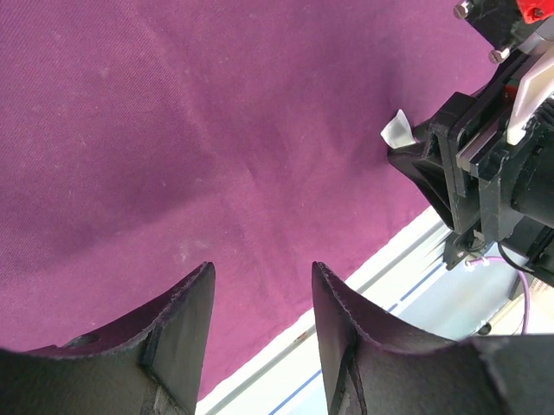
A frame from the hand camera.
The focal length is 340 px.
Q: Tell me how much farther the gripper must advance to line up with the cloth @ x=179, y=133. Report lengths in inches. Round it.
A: 2 inches
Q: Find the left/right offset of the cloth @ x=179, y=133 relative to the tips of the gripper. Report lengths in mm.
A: 39 millimeters to the left
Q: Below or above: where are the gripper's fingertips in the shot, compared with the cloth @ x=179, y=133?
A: below
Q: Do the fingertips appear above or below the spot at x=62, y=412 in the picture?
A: above
